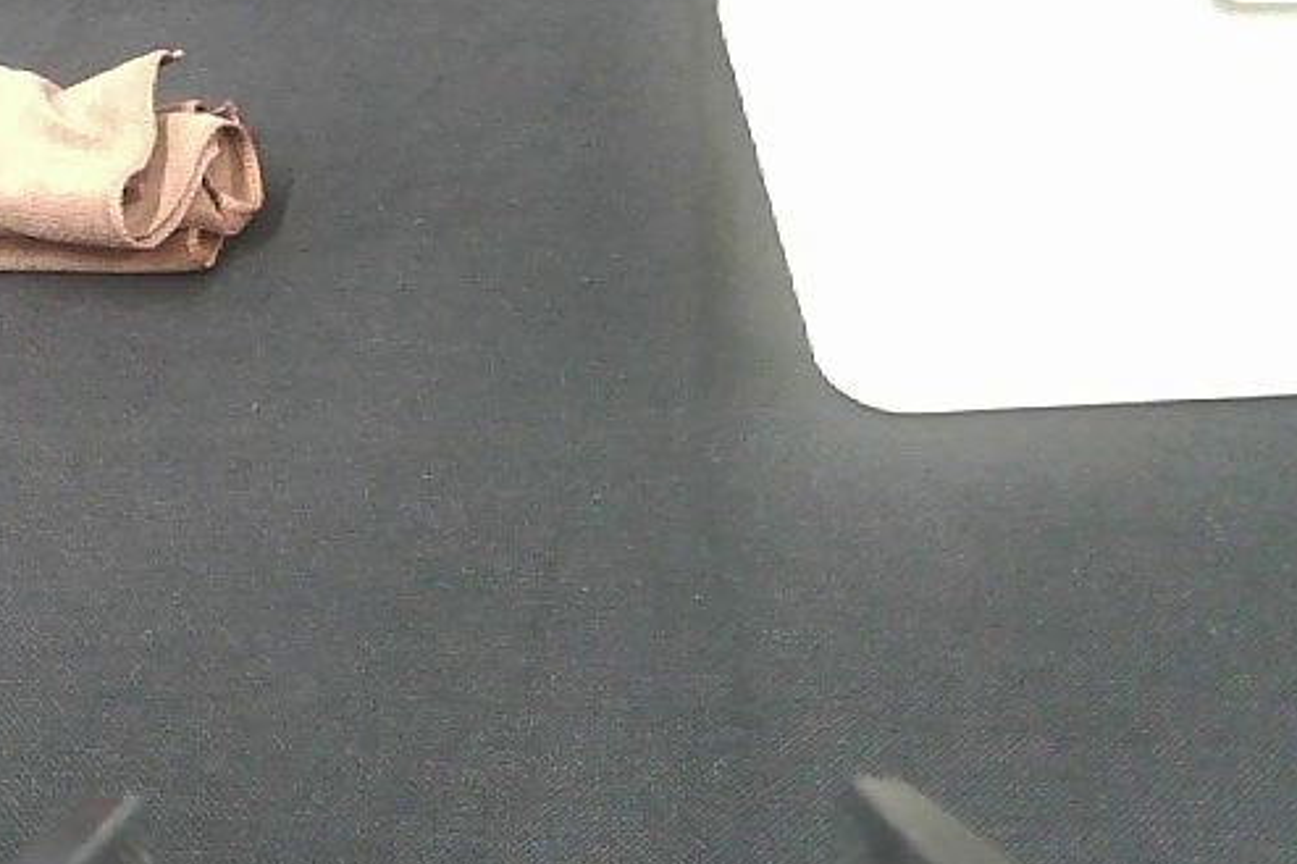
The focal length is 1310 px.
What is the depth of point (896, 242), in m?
0.530
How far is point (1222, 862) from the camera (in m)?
0.373
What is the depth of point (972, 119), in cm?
50.9
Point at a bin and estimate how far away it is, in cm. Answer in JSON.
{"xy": [1033, 169], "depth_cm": 49.2}
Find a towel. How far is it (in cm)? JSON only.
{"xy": [35, 161], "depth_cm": 51.8}
